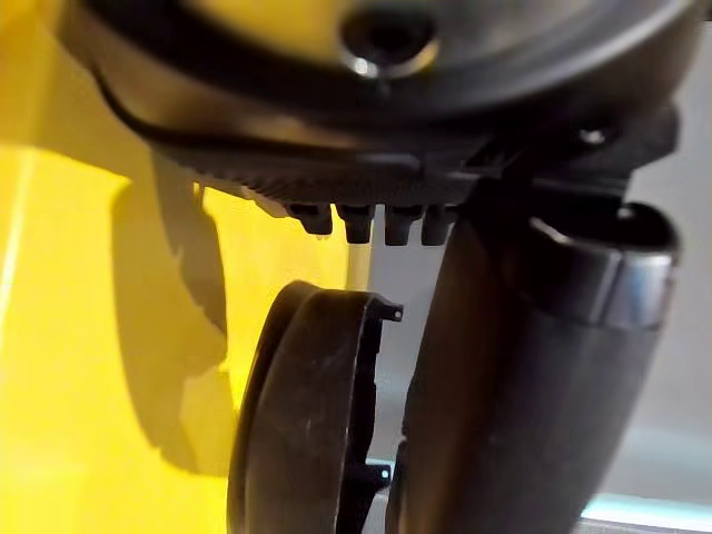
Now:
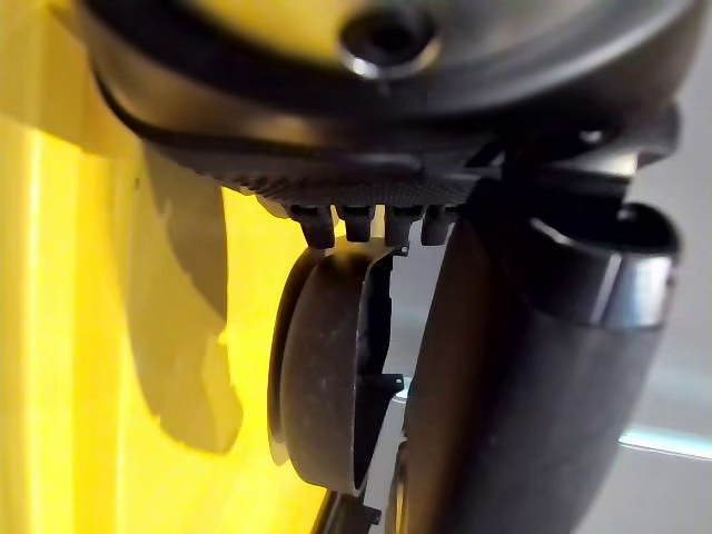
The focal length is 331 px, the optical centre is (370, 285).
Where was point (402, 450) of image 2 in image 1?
on the gripper
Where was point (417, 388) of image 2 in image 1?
on the gripper
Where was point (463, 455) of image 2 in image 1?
on the gripper
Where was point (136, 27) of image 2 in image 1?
on the gripper
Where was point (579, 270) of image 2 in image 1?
on the gripper
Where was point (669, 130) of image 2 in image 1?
on the gripper
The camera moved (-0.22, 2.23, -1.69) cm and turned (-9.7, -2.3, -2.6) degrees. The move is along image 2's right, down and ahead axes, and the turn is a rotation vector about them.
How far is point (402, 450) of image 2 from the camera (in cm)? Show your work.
Same point in image 1: it moves with the camera, so can't triangulate
Depth by eye ≈ 8.7 cm
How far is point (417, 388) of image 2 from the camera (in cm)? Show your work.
Same point in image 1: it moves with the camera, so can't triangulate
Depth by eye ≈ 7.7 cm
